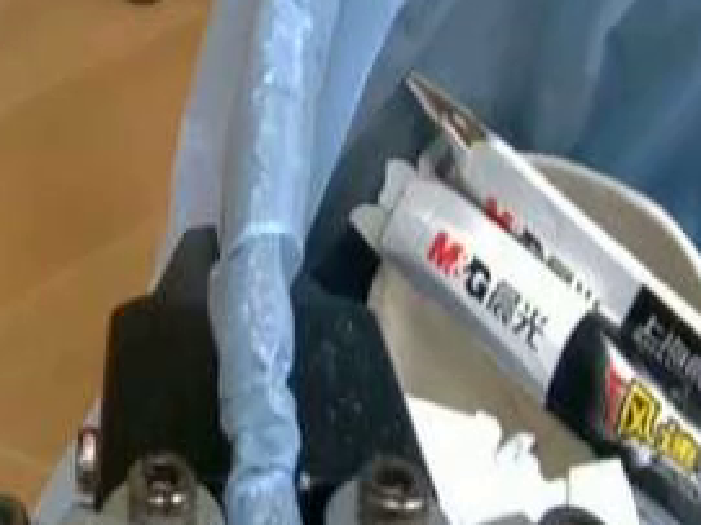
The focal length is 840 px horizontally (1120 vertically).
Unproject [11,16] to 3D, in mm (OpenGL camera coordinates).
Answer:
(-320, 177, -754)

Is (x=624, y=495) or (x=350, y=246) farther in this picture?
(x=350, y=246)

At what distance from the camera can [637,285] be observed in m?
0.167

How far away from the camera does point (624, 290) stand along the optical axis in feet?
0.553

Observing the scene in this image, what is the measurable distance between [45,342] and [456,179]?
539 mm

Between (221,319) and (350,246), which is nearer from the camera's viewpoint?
(221,319)

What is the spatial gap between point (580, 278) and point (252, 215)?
86 mm

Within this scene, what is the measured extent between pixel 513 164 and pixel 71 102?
0.643 m

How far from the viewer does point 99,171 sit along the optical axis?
2.407 ft

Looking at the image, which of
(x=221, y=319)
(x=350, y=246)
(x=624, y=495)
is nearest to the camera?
(x=221, y=319)

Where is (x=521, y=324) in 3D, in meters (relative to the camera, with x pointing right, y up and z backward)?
(0.032, -0.009, -0.178)

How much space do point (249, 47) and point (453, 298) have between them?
0.084m

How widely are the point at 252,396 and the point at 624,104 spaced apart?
15.7cm

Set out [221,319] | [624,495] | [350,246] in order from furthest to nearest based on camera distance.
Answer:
[350,246] > [624,495] > [221,319]

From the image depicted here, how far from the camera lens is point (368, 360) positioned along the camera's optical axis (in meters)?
0.118

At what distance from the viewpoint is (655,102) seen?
229 millimetres

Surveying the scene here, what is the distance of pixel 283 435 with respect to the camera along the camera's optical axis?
98mm

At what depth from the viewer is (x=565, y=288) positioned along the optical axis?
174mm

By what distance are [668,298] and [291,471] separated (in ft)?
0.311

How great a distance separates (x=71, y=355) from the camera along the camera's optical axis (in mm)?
660

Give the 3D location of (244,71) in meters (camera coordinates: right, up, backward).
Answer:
(-0.015, 0.020, -0.115)

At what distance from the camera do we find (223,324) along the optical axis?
0.345ft
